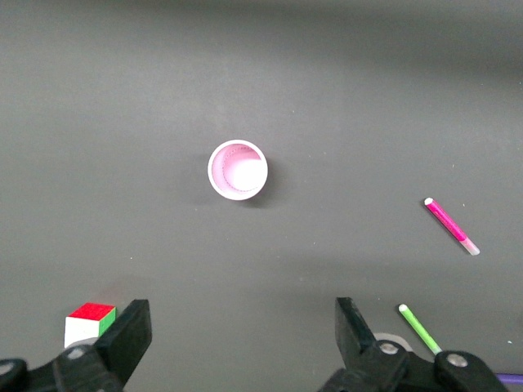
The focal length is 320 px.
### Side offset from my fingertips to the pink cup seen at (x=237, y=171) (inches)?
left: 1.4

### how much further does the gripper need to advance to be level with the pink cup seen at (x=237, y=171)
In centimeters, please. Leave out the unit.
40.6

